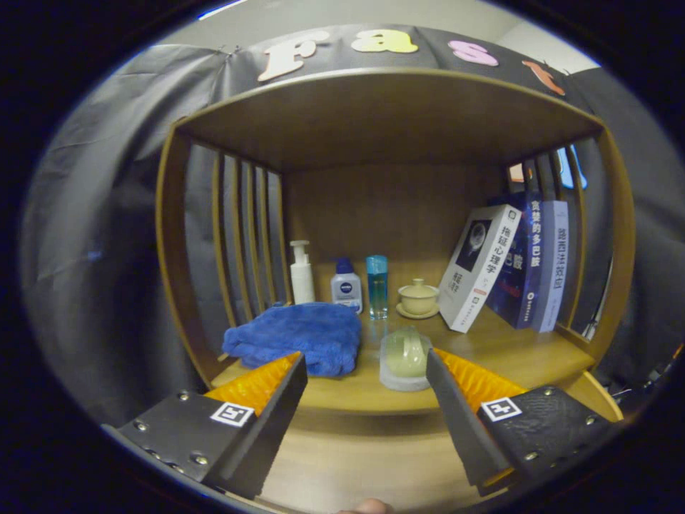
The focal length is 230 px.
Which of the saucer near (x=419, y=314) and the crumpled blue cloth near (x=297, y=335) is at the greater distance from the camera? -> the saucer
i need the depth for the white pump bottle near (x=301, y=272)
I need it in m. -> 0.470 m
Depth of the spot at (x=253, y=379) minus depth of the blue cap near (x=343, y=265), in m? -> -0.361 m
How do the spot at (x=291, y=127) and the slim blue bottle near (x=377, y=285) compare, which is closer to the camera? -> the spot at (x=291, y=127)
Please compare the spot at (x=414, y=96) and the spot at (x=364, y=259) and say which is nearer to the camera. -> the spot at (x=414, y=96)
